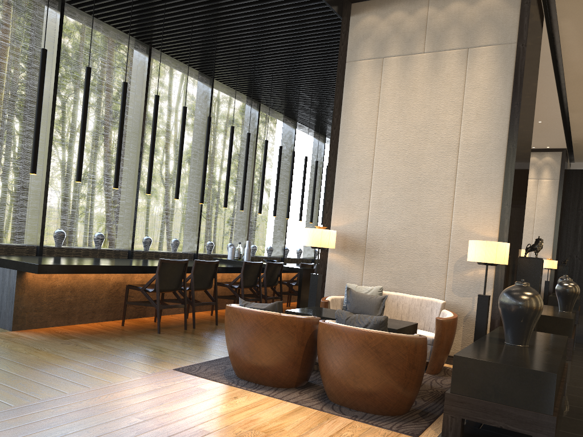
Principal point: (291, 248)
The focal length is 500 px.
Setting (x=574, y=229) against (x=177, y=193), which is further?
(x=574, y=229)

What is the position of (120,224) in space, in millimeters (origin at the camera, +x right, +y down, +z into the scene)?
(-2574, -360, 7607)

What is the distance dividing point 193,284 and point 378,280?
2.20 m

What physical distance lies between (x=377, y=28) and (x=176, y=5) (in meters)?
2.49

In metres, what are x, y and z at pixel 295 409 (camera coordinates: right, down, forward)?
(0.03, 1.10, 3.41)

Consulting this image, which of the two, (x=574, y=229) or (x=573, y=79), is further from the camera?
(x=574, y=229)

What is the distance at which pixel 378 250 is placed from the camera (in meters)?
5.82

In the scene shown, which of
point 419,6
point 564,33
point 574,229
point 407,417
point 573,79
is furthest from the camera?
point 574,229

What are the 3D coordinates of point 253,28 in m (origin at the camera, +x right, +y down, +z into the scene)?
(-0.52, -2.97, 6.80)

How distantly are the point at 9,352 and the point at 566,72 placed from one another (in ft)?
29.4

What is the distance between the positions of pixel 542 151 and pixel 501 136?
9087 mm

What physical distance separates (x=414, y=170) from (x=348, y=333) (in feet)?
9.45

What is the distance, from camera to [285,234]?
1160 centimetres

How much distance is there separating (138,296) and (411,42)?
176 inches

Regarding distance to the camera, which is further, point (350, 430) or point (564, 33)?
point (564, 33)

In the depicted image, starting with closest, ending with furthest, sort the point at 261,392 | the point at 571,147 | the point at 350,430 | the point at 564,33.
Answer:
the point at 350,430 → the point at 261,392 → the point at 564,33 → the point at 571,147

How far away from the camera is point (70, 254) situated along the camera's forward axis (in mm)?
6914

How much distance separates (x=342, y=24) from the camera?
6152 mm

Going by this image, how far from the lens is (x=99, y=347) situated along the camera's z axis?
4668mm

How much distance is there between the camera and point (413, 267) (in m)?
5.60

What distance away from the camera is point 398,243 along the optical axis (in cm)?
570

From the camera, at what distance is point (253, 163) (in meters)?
10.3

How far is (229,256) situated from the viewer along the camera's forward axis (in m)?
8.57
